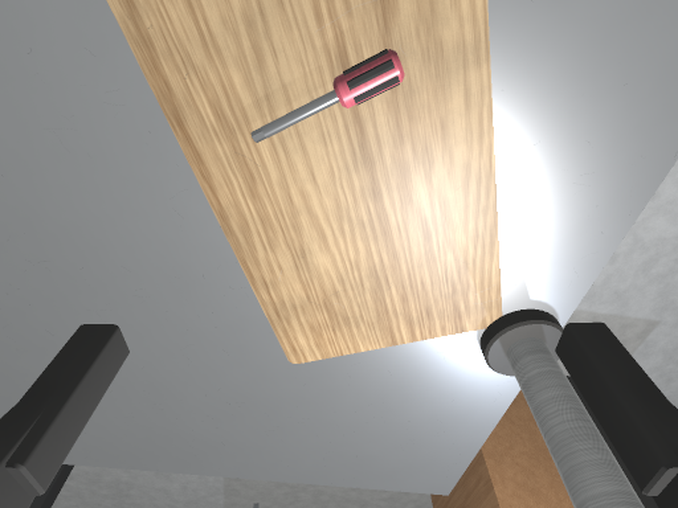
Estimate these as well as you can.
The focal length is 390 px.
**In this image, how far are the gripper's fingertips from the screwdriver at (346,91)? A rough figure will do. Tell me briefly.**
Roughly 0.23 m.

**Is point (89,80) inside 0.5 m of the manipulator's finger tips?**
Yes.

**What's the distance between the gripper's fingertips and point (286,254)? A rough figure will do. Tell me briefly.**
0.30 m from the fingertips.

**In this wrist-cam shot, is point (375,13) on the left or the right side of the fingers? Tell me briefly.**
For point (375,13), it's right.

